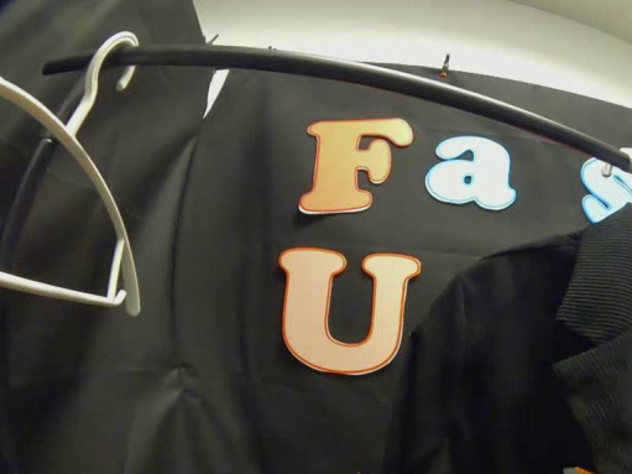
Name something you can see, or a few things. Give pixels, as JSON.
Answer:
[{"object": "empty white hanger", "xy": [12, 206]}]

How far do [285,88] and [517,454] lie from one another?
45.52 inches

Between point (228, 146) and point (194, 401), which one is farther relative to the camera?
point (228, 146)

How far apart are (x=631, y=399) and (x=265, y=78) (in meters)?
1.254

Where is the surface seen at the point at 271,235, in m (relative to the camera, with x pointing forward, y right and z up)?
(0.981, -0.112, 0.006)

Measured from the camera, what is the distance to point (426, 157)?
3.115ft

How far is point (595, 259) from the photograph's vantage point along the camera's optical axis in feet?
0.773

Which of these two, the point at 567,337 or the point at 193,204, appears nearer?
the point at 567,337

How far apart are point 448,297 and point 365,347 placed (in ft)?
1.863

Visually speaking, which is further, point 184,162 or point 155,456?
point 184,162

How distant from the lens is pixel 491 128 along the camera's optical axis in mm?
927

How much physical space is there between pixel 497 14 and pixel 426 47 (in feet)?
1.763

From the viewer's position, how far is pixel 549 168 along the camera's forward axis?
0.853 m

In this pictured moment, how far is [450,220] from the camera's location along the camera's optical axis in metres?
0.882

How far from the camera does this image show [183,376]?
879mm

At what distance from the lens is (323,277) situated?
0.909 m

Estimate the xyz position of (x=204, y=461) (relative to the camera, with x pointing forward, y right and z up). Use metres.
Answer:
(0.820, -0.335, -0.583)

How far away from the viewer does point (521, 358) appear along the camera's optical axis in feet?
0.835
